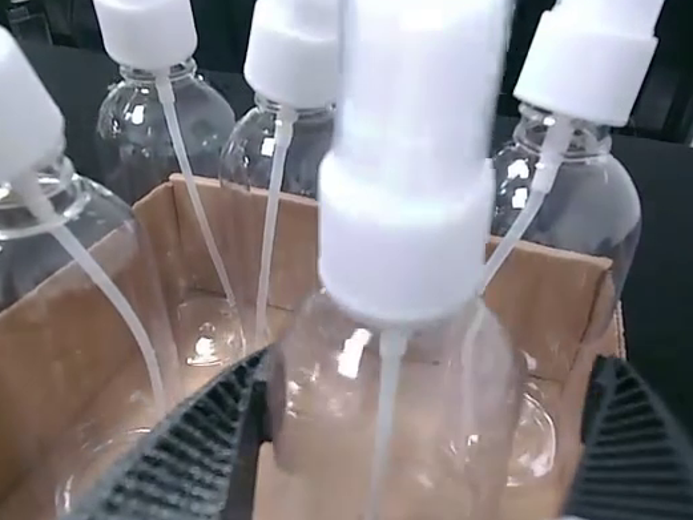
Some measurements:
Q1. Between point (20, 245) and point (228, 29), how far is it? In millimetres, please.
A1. 499 millimetres

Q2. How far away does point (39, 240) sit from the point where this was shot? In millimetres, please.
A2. 109 millimetres

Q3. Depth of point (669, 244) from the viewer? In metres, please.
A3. 0.28 metres

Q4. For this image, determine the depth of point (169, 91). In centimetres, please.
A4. 15 centimetres

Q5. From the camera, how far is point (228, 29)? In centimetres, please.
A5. 56 centimetres

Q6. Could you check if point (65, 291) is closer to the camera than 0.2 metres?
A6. yes

